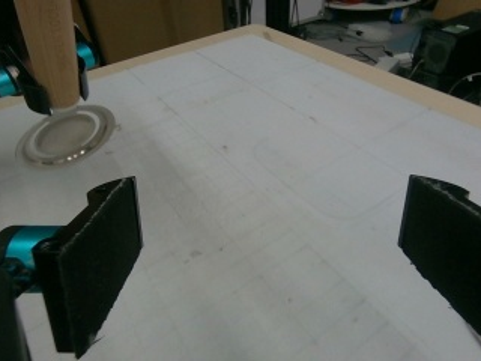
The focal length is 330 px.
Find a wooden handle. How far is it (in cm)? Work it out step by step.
Pixel: (44, 15)
Opposite edges: (30, 55), (74, 49)
Size in the image = √((74 - 30)² + (55 - 49)²) = 44 px
Physical size ≈ 2.1 cm
Distance = focal length × physical size / size in the image = 330 × 2.1 / 44 = 15.8 cm
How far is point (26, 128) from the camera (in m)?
0.441
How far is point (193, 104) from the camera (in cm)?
45.4
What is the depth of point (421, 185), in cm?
8.9
